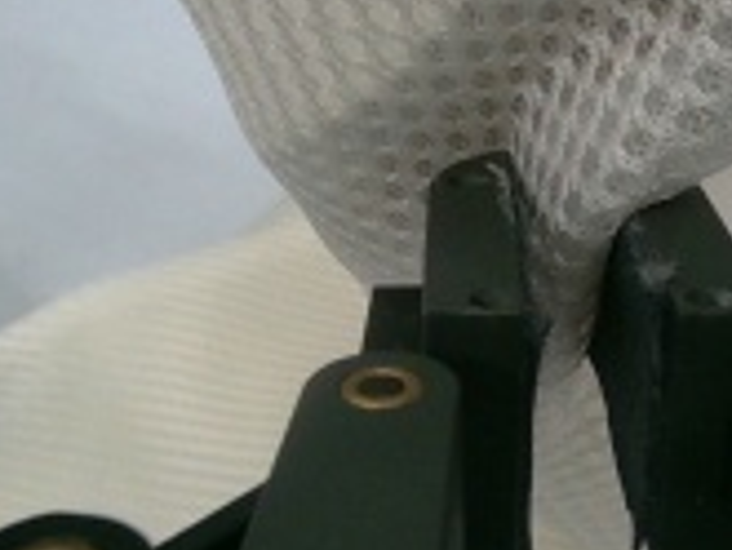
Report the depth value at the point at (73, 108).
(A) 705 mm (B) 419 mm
B

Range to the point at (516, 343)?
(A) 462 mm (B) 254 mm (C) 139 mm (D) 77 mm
D

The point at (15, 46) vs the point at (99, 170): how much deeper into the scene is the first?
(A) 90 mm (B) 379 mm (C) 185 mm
A

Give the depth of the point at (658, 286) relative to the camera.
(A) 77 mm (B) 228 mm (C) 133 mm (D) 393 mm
A

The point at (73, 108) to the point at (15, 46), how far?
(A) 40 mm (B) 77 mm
B

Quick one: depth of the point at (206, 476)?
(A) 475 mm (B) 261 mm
B

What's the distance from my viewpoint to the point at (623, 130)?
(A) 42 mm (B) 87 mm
B

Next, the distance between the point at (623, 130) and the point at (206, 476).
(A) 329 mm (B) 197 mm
B

